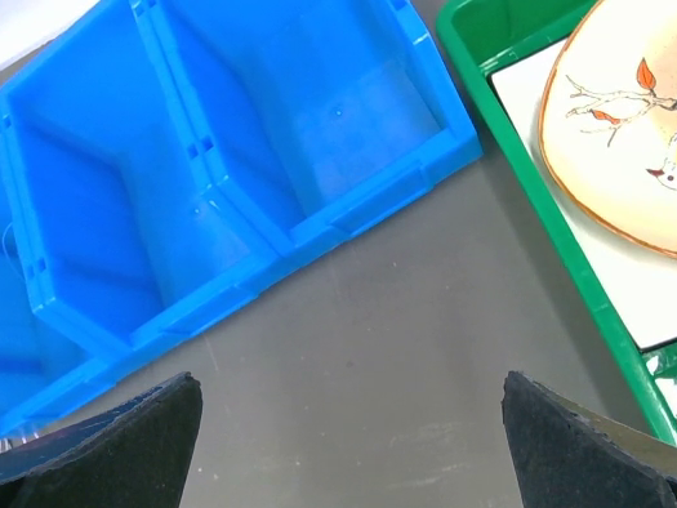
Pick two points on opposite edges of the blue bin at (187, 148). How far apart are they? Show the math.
Physical span ~ 24.8 cm
Edge pixels: (69, 31), (239, 306)
Span in pixels = sqrt((239 - 69)**2 + (306 - 31)**2) = 323 px
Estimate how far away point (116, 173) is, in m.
0.48
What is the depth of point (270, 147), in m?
0.42
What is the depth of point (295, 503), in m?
0.37
